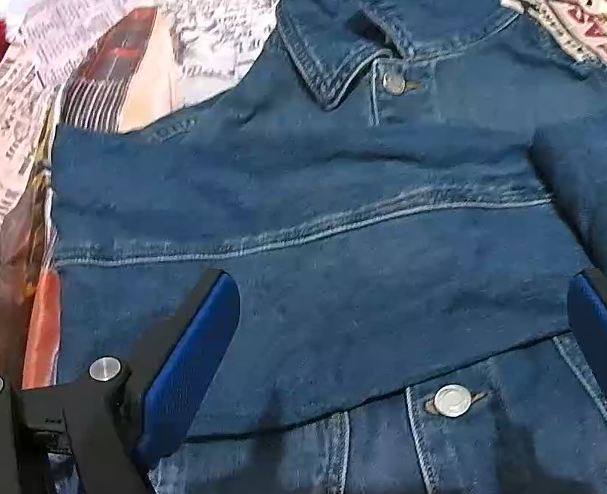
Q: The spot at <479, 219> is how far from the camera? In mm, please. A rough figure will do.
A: 245 millimeters
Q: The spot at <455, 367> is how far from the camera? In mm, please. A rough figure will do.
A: 201 millimeters
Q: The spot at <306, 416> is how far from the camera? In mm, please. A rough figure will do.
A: 218 millimeters
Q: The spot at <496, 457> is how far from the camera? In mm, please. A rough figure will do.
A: 168 millimeters
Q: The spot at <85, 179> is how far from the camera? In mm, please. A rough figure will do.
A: 278 millimeters
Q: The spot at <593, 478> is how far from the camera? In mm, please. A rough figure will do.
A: 146 millimeters
